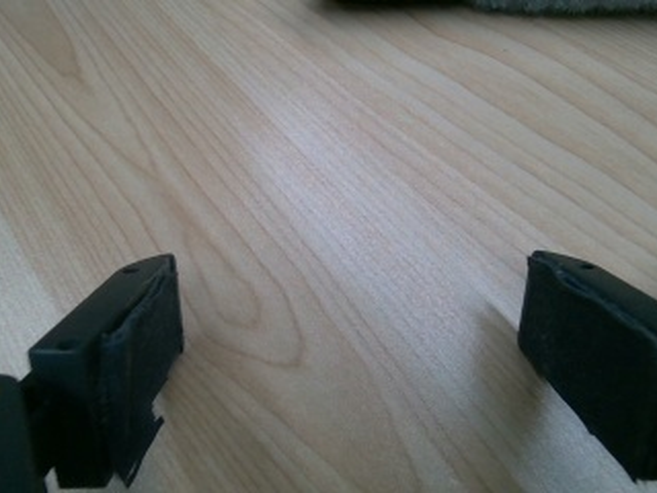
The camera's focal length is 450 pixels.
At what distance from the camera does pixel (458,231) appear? 11.9 cm
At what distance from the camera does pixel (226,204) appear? 11.9 cm
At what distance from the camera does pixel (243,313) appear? 10.5 cm
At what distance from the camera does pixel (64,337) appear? 6.0 cm
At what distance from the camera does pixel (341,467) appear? 9.0 cm
